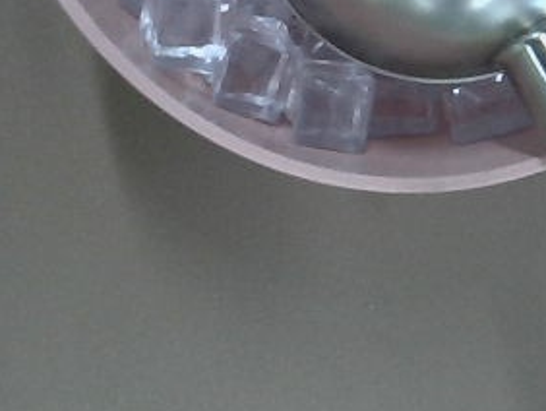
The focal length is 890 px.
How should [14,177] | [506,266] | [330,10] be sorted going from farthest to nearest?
1. [506,266]
2. [14,177]
3. [330,10]

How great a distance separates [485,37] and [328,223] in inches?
4.58

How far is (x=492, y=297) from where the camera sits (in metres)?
0.32

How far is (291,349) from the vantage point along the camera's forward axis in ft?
1.03

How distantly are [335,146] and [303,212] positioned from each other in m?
0.07

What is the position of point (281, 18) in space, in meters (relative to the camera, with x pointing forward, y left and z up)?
(0.239, -0.002, 0.050)

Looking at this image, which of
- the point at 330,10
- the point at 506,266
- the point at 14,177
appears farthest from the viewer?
the point at 506,266

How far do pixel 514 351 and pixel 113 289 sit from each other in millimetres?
143

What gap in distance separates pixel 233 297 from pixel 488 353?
93 millimetres

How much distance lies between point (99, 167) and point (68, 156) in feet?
0.04

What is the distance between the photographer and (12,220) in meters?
0.30

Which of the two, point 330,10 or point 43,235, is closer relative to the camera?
point 330,10

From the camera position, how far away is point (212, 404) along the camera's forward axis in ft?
1.02

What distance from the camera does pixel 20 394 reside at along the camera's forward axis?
0.995 ft

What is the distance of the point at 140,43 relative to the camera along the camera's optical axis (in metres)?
0.23

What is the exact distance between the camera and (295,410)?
0.32 meters

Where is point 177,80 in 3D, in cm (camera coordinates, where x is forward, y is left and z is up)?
(22.9, 2.5, 3.2)

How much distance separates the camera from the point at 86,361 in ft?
1.00

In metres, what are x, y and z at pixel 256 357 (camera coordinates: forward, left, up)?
(0.313, 0.006, -0.052)

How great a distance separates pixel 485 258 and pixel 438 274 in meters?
0.02

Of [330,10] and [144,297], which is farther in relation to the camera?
[144,297]

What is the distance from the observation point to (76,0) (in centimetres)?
19.9

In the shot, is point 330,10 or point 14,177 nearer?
point 330,10
